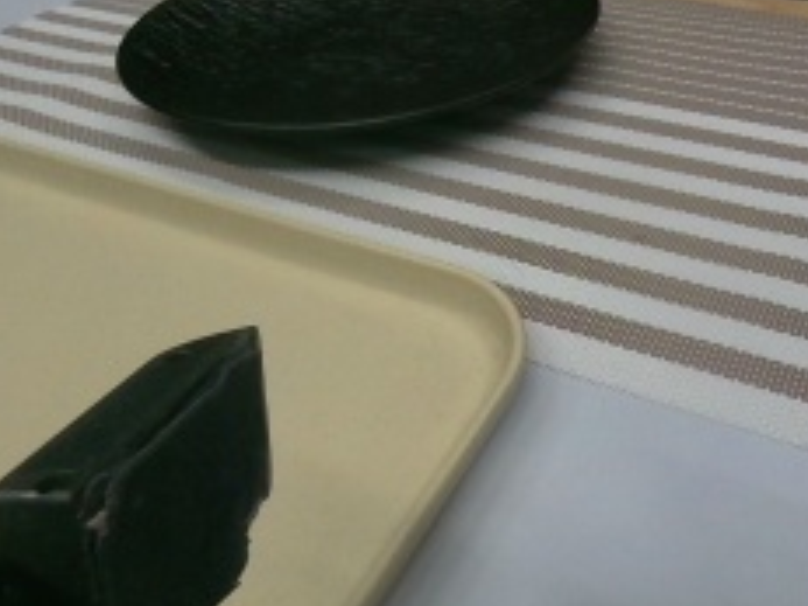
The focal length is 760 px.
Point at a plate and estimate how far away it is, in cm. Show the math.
Pixel: (355, 36)
Edge pixels: (117, 65), (596, 5)
Size in the image = sqrt((596 - 117)^2 + (65 - 5)^2) = 483 px
True size ≈ 20.2 cm
Depth = focal length * true size / size in the image = 760 * 20.2 / 483 = 31.8 cm
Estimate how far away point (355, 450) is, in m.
0.18
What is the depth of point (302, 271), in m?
0.23
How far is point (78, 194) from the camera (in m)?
0.27
